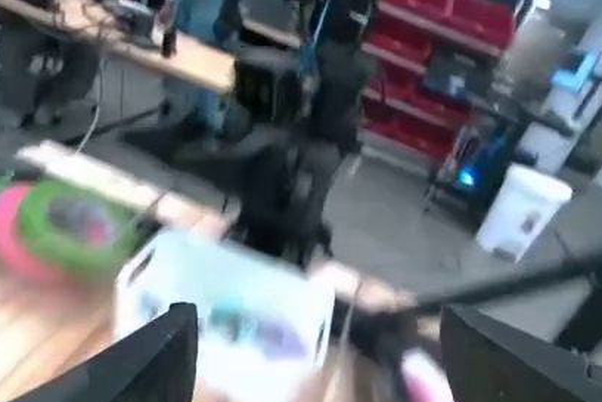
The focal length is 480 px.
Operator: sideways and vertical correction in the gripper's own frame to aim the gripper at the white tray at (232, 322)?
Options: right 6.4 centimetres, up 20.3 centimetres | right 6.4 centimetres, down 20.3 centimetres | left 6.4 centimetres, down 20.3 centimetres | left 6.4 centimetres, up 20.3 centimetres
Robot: left 6.4 centimetres, down 20.3 centimetres
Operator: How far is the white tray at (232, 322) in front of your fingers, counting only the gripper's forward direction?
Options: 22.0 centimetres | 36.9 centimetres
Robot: 36.9 centimetres
